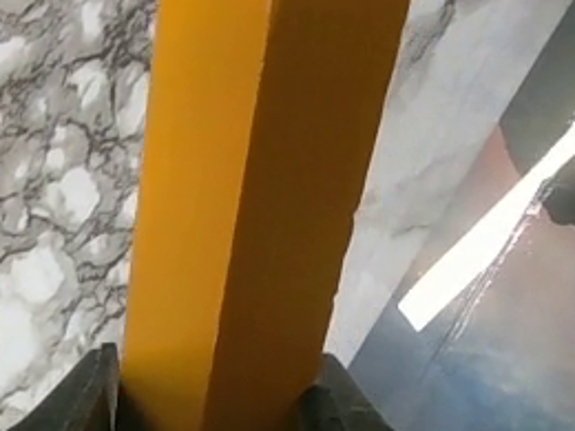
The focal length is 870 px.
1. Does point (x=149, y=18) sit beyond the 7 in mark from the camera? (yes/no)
yes
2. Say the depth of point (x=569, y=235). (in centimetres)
24.9 cm
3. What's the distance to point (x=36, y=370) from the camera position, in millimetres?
375 mm
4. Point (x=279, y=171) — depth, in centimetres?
10.3 cm
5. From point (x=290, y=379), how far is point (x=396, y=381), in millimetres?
172 mm
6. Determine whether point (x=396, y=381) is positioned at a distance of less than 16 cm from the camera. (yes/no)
no
